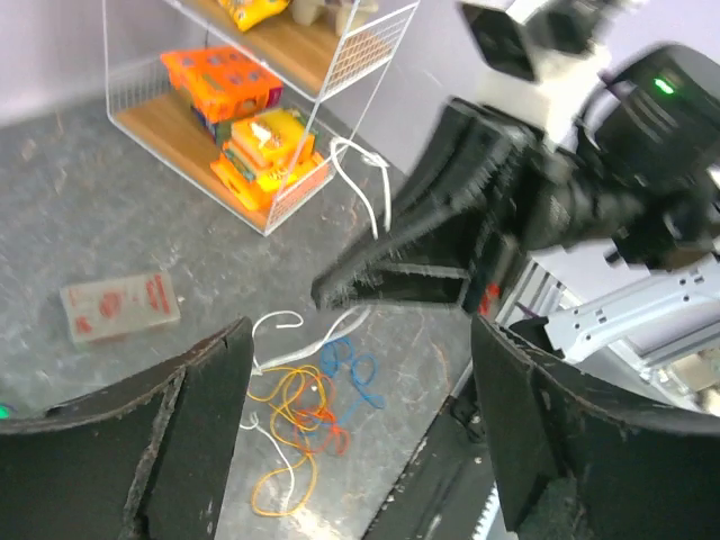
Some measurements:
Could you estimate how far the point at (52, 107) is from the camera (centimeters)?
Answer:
63.6 centimeters
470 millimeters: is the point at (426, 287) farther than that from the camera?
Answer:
no
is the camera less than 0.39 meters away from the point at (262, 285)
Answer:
no
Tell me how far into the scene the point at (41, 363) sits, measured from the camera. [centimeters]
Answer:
45.8 centimeters
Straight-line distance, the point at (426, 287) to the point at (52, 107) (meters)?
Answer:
0.679 meters
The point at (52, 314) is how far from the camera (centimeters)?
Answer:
48.7 centimeters
